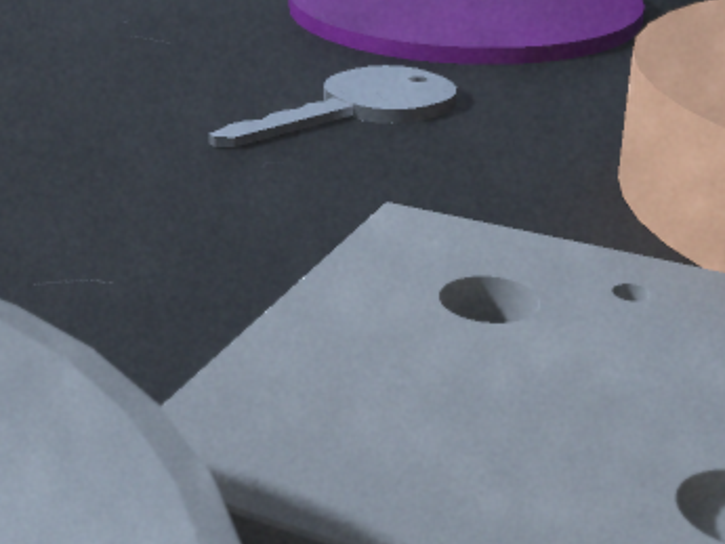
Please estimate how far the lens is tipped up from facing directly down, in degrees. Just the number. 63
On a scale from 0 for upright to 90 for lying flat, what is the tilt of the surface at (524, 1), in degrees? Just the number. 90
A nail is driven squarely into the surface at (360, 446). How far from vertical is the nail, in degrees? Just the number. 0
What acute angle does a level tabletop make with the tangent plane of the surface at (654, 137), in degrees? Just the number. 90
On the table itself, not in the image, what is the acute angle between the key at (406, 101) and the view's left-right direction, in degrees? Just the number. 41
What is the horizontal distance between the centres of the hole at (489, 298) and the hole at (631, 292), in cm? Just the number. 2
